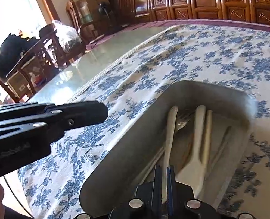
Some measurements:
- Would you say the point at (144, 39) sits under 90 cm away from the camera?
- yep
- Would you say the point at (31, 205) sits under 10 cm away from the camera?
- nope
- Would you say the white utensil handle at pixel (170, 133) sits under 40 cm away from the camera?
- yep
